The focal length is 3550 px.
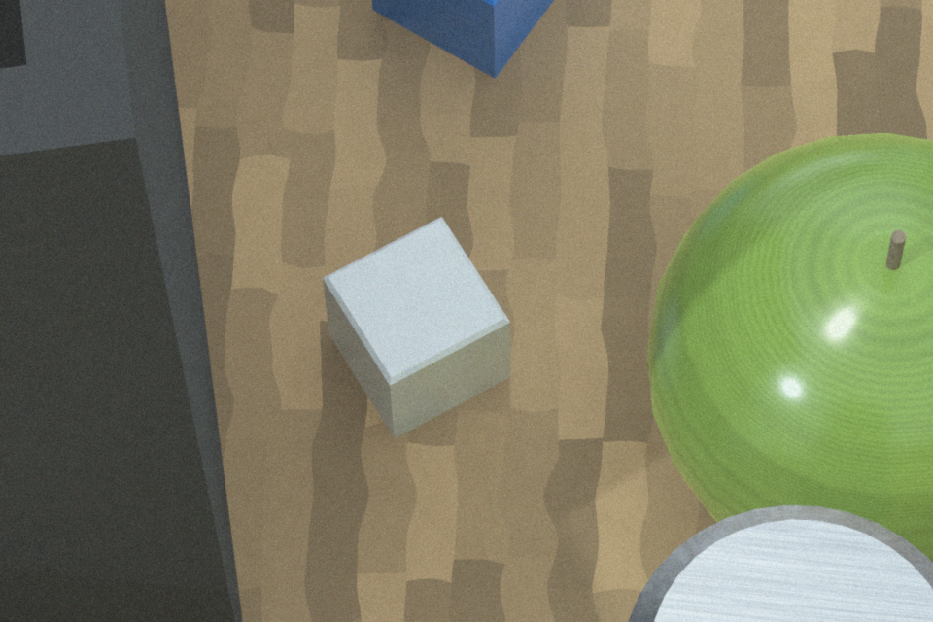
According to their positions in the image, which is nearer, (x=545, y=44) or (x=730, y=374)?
(x=730, y=374)

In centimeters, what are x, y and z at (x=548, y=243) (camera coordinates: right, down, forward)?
(1.6, -1.3, 69.9)

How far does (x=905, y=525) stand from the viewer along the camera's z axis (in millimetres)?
616

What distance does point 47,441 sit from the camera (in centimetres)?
53.8

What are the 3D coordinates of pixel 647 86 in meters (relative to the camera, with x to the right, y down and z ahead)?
(0.036, -0.045, 0.714)

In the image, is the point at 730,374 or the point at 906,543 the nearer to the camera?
the point at 906,543

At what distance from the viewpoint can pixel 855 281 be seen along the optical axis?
24.01 inches

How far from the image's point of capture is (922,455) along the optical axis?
60.8cm

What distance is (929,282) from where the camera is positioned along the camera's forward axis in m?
0.610

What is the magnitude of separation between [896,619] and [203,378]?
156mm

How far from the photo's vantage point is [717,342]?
2.028ft

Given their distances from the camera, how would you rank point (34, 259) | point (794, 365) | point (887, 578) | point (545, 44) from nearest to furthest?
point (34, 259), point (887, 578), point (794, 365), point (545, 44)

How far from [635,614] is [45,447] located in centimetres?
9.3

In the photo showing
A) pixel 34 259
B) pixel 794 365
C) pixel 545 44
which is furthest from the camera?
pixel 545 44

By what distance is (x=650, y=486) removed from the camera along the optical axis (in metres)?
0.676

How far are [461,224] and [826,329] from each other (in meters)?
0.114

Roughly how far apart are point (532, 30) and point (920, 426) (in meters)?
0.152

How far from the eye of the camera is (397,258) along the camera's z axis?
0.669 metres

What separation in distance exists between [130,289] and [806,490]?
0.162 m

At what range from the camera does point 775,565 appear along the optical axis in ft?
1.719

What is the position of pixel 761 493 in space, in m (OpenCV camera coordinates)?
(0.051, 0.032, 0.620)

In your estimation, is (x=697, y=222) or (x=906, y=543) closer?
(x=906, y=543)
